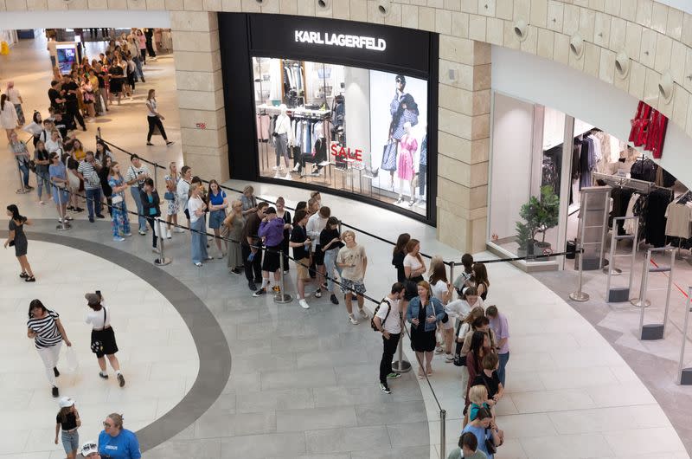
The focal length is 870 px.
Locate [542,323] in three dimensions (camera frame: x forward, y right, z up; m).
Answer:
(13.45, 3.05, -1.45)

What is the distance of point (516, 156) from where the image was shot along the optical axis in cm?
1580

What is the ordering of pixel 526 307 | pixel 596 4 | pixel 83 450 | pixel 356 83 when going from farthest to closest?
1. pixel 356 83
2. pixel 526 307
3. pixel 596 4
4. pixel 83 450

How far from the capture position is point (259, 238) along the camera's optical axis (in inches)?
561

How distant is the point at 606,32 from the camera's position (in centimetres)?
1115

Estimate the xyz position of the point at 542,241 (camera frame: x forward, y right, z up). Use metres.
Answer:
(15.72, 3.56, -0.21)

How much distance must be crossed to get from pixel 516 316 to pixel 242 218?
4.87 m

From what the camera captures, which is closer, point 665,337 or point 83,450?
point 83,450

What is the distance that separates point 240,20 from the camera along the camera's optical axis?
19.2m

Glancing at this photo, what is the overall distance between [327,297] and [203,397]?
3.39 m

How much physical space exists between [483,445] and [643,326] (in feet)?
16.0

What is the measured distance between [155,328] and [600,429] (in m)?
6.87

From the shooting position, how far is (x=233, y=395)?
11.8m

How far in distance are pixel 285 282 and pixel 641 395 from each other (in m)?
6.29

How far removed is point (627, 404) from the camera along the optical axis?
11305mm

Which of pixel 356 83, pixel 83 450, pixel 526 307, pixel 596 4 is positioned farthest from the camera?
pixel 356 83

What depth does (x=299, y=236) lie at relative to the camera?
45.4 ft

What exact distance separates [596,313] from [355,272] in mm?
3939

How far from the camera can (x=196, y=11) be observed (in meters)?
18.8

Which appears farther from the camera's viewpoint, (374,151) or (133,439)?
(374,151)

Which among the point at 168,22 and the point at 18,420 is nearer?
the point at 18,420

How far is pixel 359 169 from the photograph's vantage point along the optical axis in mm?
19031

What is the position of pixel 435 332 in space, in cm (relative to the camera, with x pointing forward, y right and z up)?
(1170, 121, -139)
